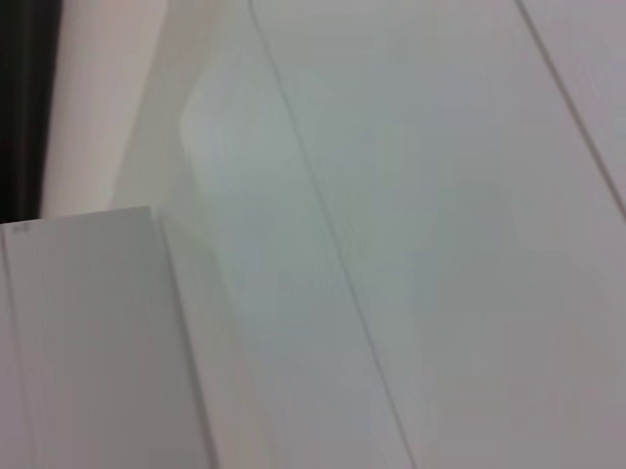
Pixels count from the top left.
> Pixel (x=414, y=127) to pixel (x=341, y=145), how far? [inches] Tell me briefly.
I get 5.2 in.
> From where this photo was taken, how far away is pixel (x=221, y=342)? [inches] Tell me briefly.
Looks like 46.9 in.
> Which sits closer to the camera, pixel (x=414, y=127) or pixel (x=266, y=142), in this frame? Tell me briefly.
Pixel (x=414, y=127) is closer.
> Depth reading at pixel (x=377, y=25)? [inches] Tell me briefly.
Roughly 25.2 in.
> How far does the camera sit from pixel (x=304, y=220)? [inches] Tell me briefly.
It's about 32.5 in away.
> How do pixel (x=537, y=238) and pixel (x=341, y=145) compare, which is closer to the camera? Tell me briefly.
Pixel (x=537, y=238) is in front.
